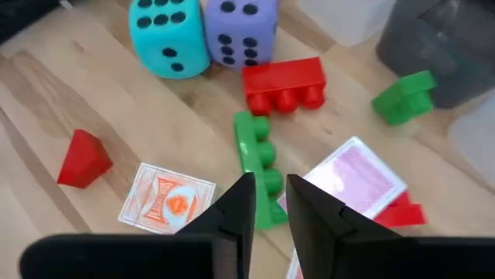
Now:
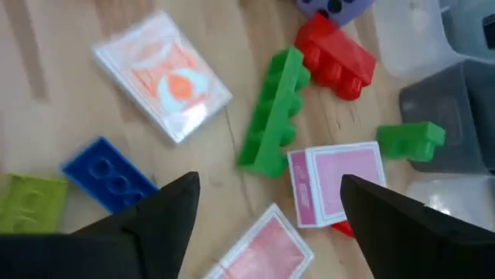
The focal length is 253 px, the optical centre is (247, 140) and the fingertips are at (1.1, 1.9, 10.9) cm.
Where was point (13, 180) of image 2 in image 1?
out of view
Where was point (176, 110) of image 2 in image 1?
[183, 223]
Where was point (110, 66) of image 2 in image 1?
[130, 222]
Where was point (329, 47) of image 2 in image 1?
[270, 83]
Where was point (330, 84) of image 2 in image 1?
[294, 108]
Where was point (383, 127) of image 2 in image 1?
[376, 98]
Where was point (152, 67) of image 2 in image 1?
[153, 203]
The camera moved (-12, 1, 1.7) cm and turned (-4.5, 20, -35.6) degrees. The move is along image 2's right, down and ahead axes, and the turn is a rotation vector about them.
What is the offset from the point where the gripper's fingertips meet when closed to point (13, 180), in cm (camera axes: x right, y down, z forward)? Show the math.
Match in image 1: out of view, so can't triangulate
Depth ≈ 15.6 cm
Right of the camera ≈ -14.6 cm
Down from the camera ≈ 2.5 cm
From the fingertips = (right, down, depth) − fingertips = (-14.6, 2.5, 15.6) − (1.1, 1.9, 10.9) = (-15.7, 0.6, 4.7) cm
Between the fingers? no
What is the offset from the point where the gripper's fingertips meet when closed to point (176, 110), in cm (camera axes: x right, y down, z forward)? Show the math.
Match in image 1: (183, 223)
Lens distortion: small
Corrected for the turn = (183, 223) rotated by (4.5, -20, 35.6) degrees = (43, 125)
Disparity in x = 43 − 176 = -133 px
Pixels from centre = 43 − 247 = -204 px
Depth = (focal length × move right − pixels from centre × move ahead) / disparity = (253 × (-12) − (-204) × 1.7) / (-133) = (-3036 − (-346.8)) / (-133) = -2689.2 / (-133) = 20.2 cm
Right of the camera = (x − centre x) × depth / focal length = (176 − 247) × 20.2 / 253 = -5.7 cm
Down from the camera = (y − centre y) × depth / focal length = (110 − 140) × 20.2 / 253 = -2.4 cm
From the fingertips = (right, down, depth) − fingertips = (-5.7, -2.4, 20.2) − (1.1, 1.9, 10.9) = (-6.8, -4.3, 9.3) cm
Between the fingers? no
